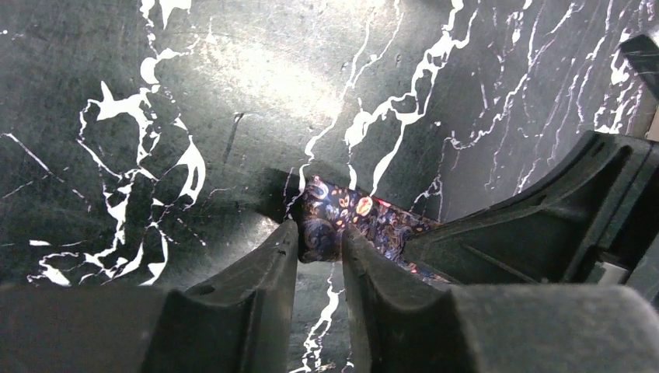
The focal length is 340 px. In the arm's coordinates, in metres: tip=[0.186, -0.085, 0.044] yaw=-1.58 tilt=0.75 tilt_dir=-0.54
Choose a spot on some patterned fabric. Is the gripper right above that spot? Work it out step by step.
Patterned fabric: at (337, 206)
Spot straight below the gripper: (306, 220)
Gap right in the image ≈ 0.019 m
Gap up in the image ≈ 0.003 m
Image right, in the arm's axes = (cos(yaw), sin(yaw)) = (cos(-1.58), sin(-1.58)) = (-0.009, -1.000)
Image up, in the arm's axes = (-sin(yaw), cos(yaw)) = (1.000, -0.009)
Move = gap right * image right + gap up * image up = 0.019 * (-0.009, -1.000) + 0.003 * (1.000, -0.009) = (0.003, -0.019) m
Goal = tip + move = (0.186, -0.085) + (0.003, -0.019) = (0.189, -0.104) m
Distance to move = sqrt(0.003^2 + (-0.019)^2) = 0.019 m
Lined up (within 0.02 m)? 0.019 < 0.02, so yes
